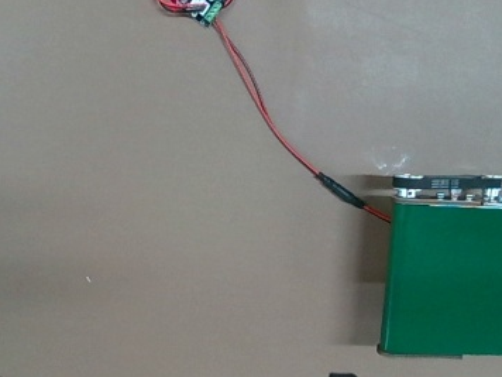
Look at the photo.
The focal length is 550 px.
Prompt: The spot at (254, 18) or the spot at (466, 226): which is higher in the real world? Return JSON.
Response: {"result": "spot at (466, 226)"}

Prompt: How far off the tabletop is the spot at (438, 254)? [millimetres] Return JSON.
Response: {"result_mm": 68}

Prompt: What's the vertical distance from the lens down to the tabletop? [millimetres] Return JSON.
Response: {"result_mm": 564}

